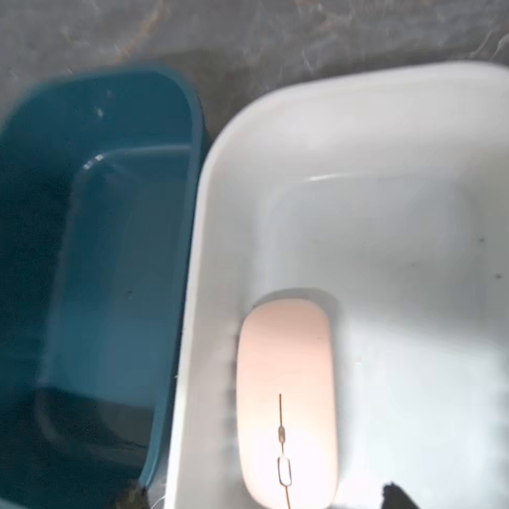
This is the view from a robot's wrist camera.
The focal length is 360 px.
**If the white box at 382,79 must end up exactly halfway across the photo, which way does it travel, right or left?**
left

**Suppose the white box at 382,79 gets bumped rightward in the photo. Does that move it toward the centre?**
no

